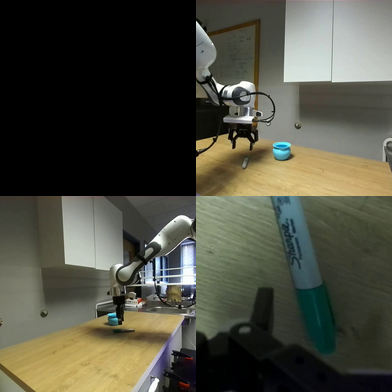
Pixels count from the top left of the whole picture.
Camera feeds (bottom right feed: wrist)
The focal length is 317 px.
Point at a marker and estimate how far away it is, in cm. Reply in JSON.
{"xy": [296, 237], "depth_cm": 20.7}
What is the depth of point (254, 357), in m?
0.100
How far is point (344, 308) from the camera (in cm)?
23.1
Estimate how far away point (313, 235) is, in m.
0.217
